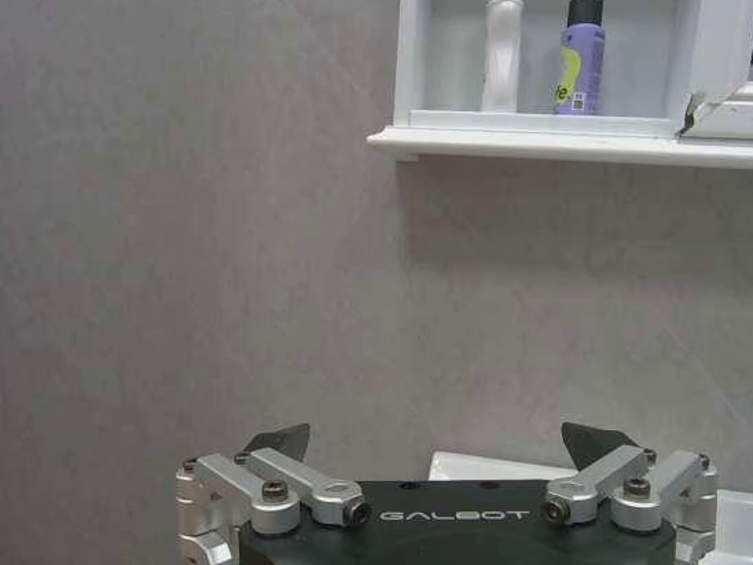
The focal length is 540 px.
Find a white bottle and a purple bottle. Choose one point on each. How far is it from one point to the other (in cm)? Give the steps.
White bottle: pixel (506, 0), depth ≈ 53.8 cm
Purple bottle: pixel (576, 96), depth ≈ 54.2 cm
Gap across the image ≈ 12.0 cm
Depth gap = 54.2 − 53.8 = 0.4 cm
Total distance = √(gap across the image² + depth gap²) = √(12.0² + 0.4²) = 12.0 cm
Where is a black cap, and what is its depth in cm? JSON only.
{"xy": [586, 10], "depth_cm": 53.2}
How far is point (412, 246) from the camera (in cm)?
66.2
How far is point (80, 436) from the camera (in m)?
0.791
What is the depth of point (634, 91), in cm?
59.1
